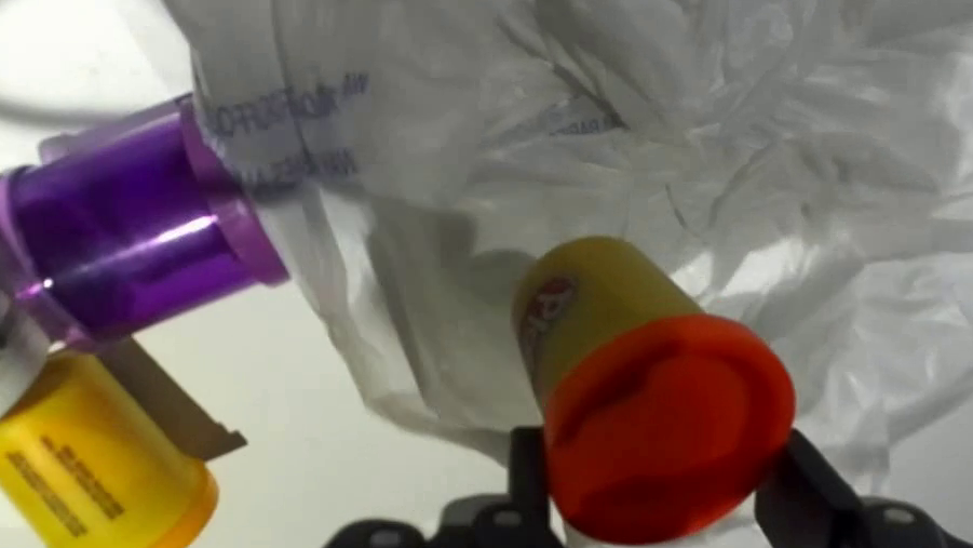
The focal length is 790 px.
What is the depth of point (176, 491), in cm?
22.7
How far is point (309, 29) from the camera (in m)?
0.189
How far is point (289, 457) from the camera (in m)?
0.282
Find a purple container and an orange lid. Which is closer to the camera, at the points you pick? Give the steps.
Purple container: pixel (127, 231), depth ≈ 17.9 cm
Orange lid: pixel (670, 410), depth ≈ 14.4 cm
Compare the depths: 14.4 < 17.9
Closer to the camera: orange lid
